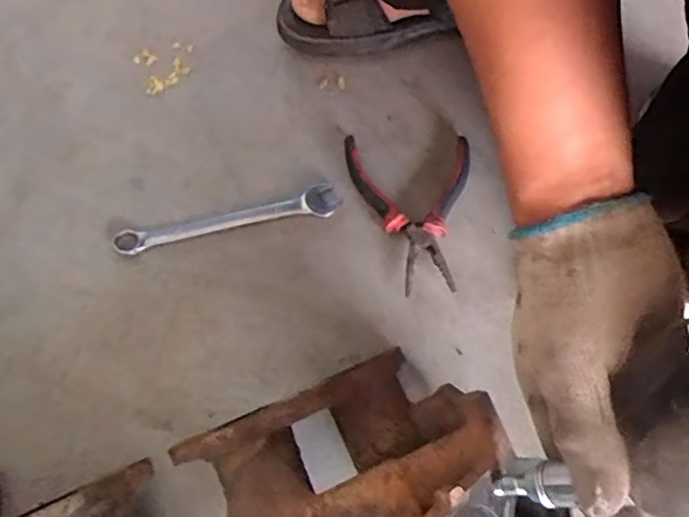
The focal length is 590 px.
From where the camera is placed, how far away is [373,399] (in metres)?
0.370

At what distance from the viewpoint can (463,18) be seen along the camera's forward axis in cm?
27.4

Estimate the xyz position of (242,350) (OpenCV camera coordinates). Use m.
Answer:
(-0.077, 0.071, 0.456)

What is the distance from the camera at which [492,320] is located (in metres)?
0.451

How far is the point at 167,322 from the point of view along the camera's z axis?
468 millimetres

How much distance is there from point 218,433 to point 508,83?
0.851 ft

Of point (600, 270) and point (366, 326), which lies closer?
point (600, 270)

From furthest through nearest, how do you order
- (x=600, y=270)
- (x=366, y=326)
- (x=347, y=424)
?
(x=366, y=326) > (x=347, y=424) > (x=600, y=270)

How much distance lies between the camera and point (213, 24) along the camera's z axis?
1.908 ft

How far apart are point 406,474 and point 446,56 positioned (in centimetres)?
38.6

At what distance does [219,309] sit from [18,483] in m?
0.177

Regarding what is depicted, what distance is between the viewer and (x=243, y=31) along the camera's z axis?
58.1 cm

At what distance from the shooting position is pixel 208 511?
1.345 ft

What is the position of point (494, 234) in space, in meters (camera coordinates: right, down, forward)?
(0.126, -0.020, 0.485)

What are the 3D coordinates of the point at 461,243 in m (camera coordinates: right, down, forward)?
(0.098, -0.012, 0.483)

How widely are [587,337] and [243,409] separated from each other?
0.270 meters

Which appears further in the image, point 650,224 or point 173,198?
point 173,198

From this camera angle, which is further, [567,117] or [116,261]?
[116,261]

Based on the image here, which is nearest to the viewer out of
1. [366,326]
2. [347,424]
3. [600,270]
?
[600,270]

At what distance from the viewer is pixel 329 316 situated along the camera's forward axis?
0.462m

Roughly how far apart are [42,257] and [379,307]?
0.921ft

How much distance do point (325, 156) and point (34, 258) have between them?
254 millimetres

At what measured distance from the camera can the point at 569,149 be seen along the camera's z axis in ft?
0.862
